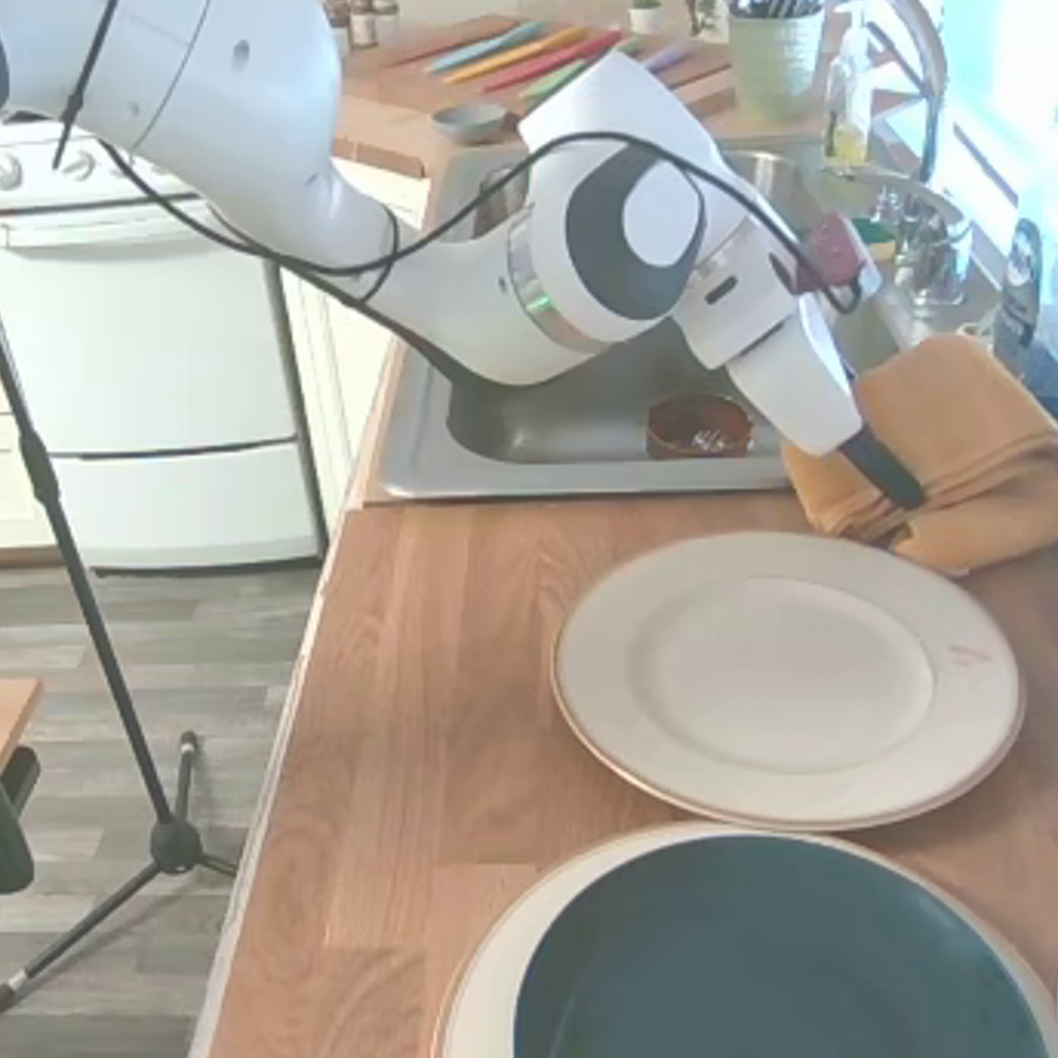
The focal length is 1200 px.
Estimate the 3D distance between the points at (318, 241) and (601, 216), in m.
0.152
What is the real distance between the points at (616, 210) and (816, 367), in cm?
15.4
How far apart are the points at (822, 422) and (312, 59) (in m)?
0.358
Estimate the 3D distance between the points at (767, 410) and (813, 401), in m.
0.026
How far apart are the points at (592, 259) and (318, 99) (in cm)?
17.0
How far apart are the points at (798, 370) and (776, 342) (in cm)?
2.0
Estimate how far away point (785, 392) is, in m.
0.694
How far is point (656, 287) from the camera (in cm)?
64.4
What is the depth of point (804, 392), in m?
0.692
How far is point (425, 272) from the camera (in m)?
0.714
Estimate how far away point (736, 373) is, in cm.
70.3
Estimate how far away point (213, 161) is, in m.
0.553
